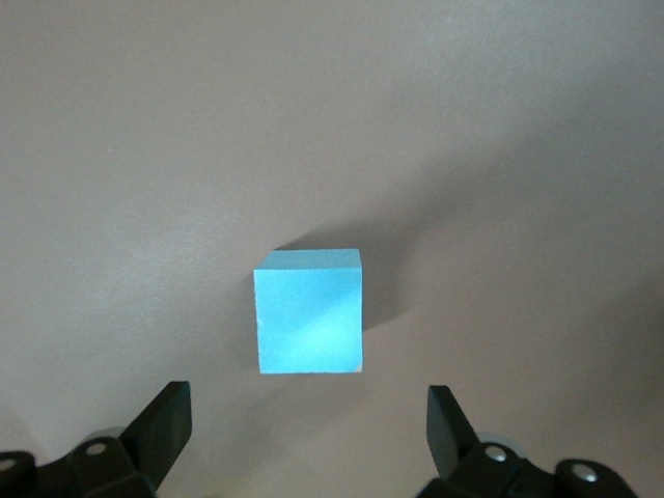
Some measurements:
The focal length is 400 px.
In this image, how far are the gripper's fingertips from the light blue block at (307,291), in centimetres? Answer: 7.0
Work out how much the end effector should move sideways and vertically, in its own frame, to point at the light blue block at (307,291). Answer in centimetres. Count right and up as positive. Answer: (-0.5, 3.7)
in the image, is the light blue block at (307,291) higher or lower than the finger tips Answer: higher
